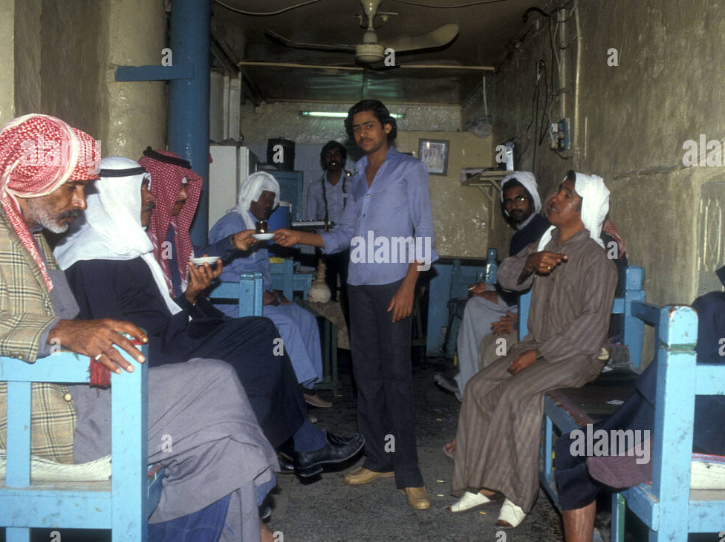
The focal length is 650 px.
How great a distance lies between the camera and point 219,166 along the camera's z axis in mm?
6294

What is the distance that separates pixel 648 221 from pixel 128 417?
289cm

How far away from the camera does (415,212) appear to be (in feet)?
10.4

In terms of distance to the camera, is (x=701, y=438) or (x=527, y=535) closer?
(x=701, y=438)

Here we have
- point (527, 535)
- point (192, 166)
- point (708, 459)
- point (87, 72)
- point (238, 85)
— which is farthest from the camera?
point (238, 85)

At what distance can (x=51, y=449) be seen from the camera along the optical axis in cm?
184

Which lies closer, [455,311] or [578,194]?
[578,194]

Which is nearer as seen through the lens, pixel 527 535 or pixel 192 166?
pixel 527 535

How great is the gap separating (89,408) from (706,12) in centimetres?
294

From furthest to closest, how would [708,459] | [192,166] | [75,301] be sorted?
[192,166] → [75,301] → [708,459]

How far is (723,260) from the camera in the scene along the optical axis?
2.67 metres

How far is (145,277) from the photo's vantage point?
2647 mm

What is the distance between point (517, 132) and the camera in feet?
21.7

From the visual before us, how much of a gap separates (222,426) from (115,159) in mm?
1454

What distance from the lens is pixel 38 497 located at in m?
1.64

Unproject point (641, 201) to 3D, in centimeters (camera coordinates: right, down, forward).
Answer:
(155, -39, 354)

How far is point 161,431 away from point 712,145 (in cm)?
250

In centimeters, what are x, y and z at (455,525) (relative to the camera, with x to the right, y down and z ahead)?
(42, 115, 289)

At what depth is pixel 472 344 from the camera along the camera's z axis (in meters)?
4.54

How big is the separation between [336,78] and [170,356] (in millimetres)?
6574

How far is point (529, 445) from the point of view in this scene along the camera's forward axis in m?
2.75

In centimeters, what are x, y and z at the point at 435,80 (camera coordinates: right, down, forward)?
(98, -253, 861)

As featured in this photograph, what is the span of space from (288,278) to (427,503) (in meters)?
2.60
